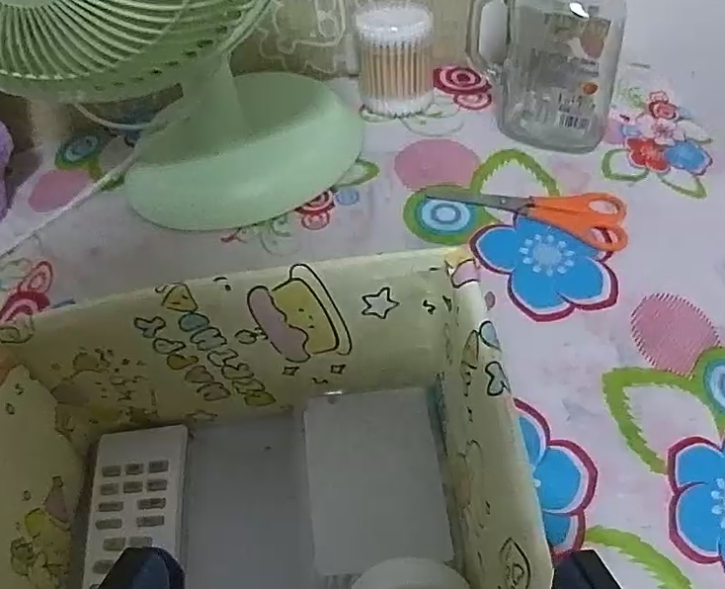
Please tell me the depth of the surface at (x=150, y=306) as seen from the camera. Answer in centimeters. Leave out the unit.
21.5
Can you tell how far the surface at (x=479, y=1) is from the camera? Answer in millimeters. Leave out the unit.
371
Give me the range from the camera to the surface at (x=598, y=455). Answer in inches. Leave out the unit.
10.2
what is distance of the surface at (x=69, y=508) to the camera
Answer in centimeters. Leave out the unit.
23.8
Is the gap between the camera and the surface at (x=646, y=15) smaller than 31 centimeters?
no
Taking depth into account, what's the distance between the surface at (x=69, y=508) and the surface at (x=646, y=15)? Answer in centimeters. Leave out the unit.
57.9
